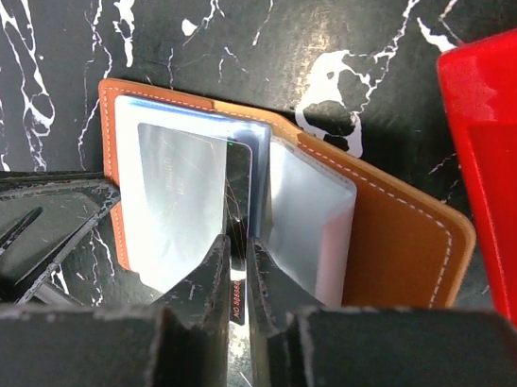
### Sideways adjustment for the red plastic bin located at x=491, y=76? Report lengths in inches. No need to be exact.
2 in to the right.

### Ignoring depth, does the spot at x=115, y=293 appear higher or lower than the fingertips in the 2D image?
Lower.

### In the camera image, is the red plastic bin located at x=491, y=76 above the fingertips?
Yes.

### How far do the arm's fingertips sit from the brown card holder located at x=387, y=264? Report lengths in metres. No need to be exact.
About 0.06 m.

